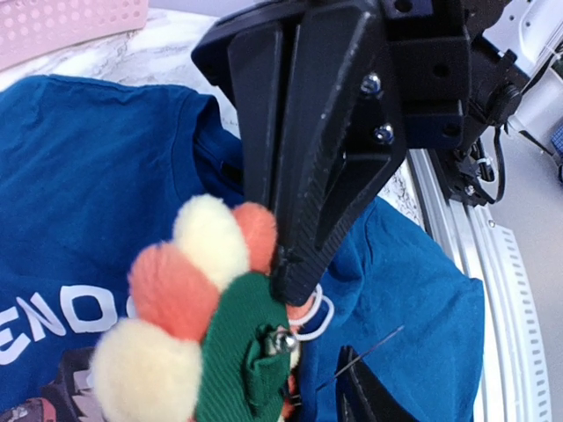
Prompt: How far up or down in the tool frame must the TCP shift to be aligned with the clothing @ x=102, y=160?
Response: Up 4.1 cm.

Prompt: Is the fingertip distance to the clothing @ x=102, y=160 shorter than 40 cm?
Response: Yes.

